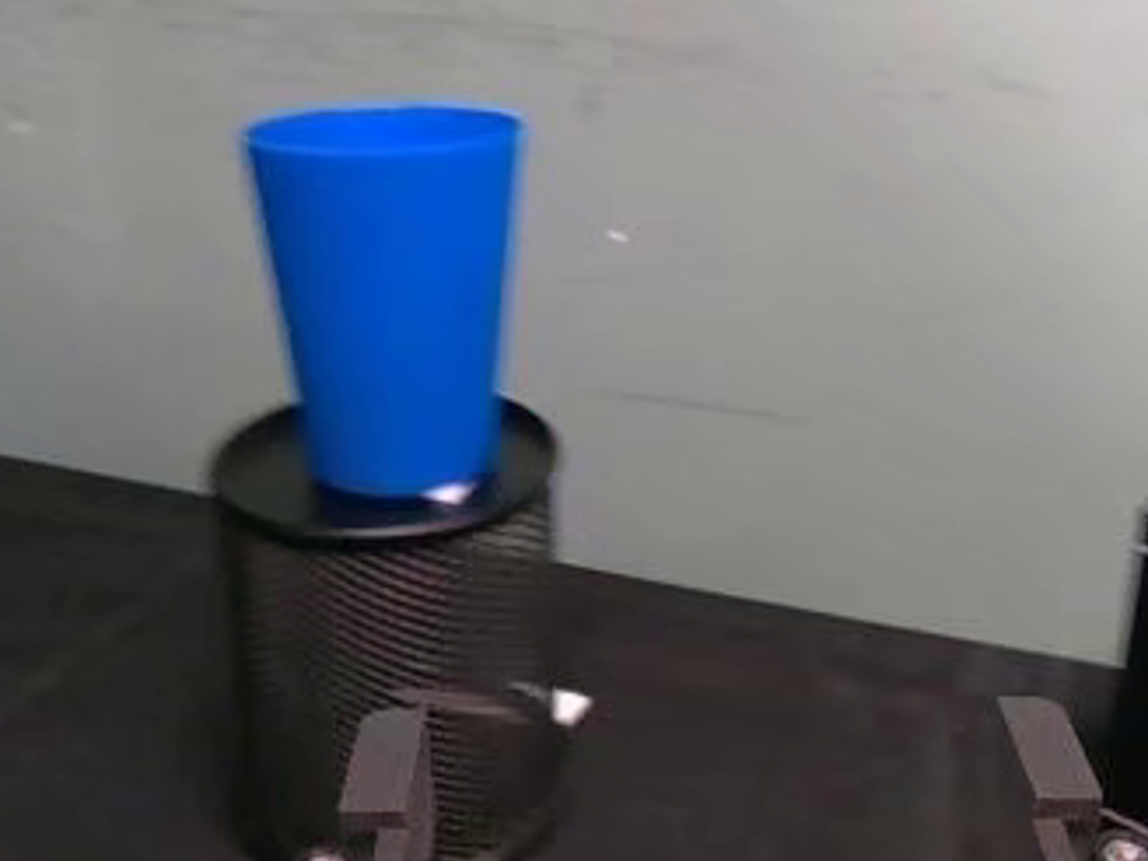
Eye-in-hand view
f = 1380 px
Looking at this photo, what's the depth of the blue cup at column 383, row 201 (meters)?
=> approximately 0.287m
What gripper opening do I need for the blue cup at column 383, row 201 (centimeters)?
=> approximately 4.9cm
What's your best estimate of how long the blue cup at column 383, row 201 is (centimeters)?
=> approximately 9.6cm
